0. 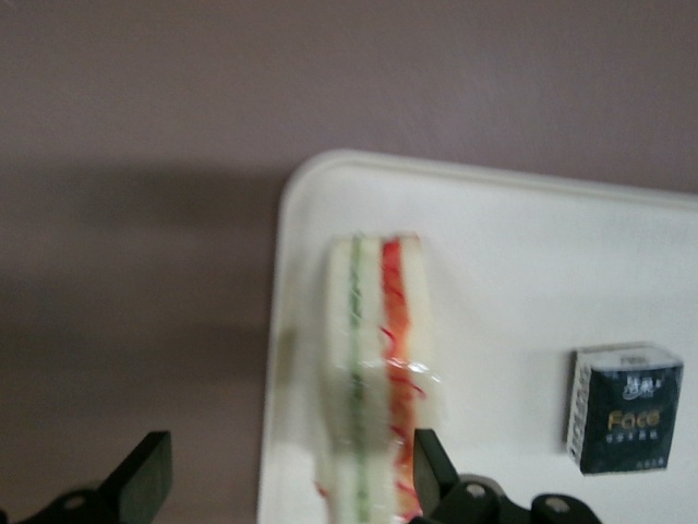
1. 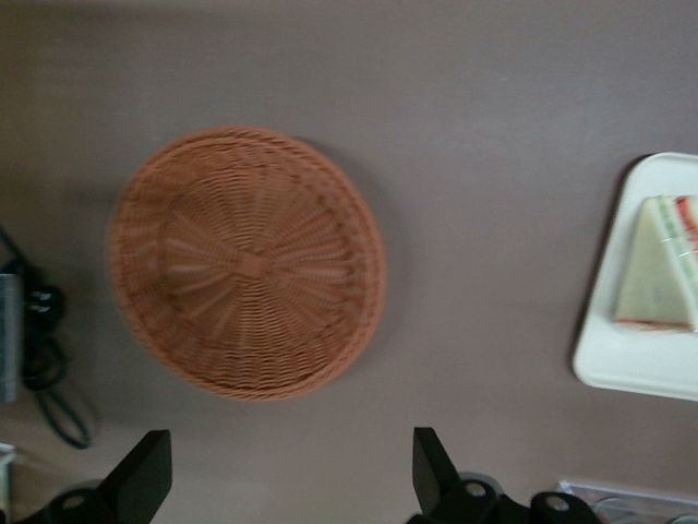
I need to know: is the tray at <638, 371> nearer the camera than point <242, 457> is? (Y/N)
Y

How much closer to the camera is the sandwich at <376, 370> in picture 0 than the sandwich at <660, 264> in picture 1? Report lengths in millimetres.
263 millimetres

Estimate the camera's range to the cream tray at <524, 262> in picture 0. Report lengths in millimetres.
245 millimetres

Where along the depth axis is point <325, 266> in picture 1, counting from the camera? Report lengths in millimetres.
474 millimetres

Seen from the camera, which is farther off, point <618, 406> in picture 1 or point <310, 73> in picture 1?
Point <618, 406> in picture 1

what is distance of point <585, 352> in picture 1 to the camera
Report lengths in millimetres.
484 millimetres

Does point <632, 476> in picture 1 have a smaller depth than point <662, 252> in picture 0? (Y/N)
N

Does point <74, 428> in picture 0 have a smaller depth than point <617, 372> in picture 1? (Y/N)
Y

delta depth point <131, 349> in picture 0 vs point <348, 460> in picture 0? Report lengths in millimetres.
56 millimetres

